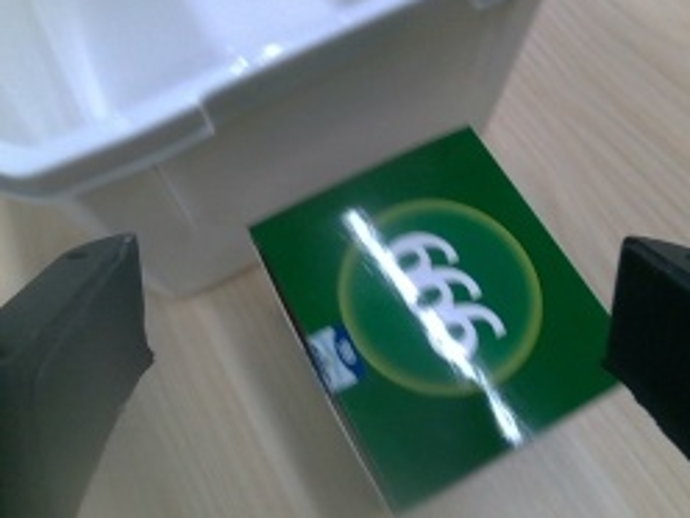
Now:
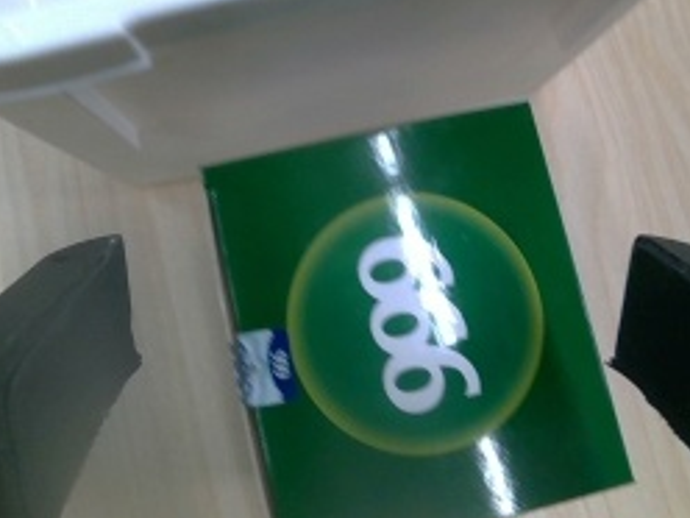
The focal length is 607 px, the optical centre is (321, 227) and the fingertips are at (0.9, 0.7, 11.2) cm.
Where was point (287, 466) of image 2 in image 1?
[375, 431]
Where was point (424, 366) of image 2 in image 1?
[458, 322]
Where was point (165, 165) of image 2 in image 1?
[211, 259]
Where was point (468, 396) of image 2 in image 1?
[497, 338]
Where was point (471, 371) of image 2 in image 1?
[494, 317]
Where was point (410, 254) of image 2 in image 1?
[423, 244]
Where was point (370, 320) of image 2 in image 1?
[407, 298]
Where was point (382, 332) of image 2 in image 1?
[418, 305]
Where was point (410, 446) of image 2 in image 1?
[465, 387]
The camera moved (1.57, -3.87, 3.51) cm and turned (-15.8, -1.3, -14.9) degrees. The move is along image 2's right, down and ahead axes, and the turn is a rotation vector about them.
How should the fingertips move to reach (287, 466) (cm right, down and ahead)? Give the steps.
Same point in image 1: (375, 431)
Lens distortion: small
Corrected for the turn = (375, 431) rotated by (15.8, 1.3, 14.9) degrees = (355, 267)
Disparity in y = 267 − 466 = -199 px
Pixels from centre = 267 − 227 = 40 px
Depth = (focal length × move down − pixels from centre × move ahead) / disparity = (607 × (-3.87) − 40 × 3.51) / (-199) = (-2349.09 − 140.4) / (-199) = -2489.49 / (-199) = 12.5 cm
Right of the camera = (x − centre x) × depth / focal length = (287 − 321) × 12.5 / 607 = -0.7 cm
Down from the camera = (y − centre y) × depth / focal length = (466 − 227) × 12.5 / 607 = 4.9 cm
Offset = (right, down, depth) − fingertips = (-0.7, 4.9, 12.5) − (0.9, 0.7, 11.2) = (-1.6, 4.2, 1.3) cm
Between the fingers? no
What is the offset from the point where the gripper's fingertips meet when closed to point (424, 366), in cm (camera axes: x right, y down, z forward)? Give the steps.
Same point in image 1: (458, 322)
Lens distortion: small
Corrected for the turn = (458, 322) rotated by (15.8, 1.3, 14.9) degrees = (463, 189)
Disparity in y = 189 − 366 = -177 px
Pixels from centre = 189 − 227 = -38 px
Depth = (focal length × move down − pixels from centre × move ahead) / disparity = (607 × (-3.87) − (-38) × 3.51) / (-177) = (-2349.09 − (-133.38)) / (-177) = -2215.71 / (-177) = 12.5 cm
Right of the camera = (x − centre x) × depth / focal length = (424 − 321) × 12.5 / 607 = 2.1 cm
Down from the camera = (y − centre y) × depth / focal length = (366 − 227) × 12.5 / 607 = 2.9 cm
Offset = (right, down, depth) − fingertips = (2.1, 2.9, 12.5) − (0.9, 0.7, 11.2) = (1.2, 2.2, 1.3) cm
Between the fingers? no
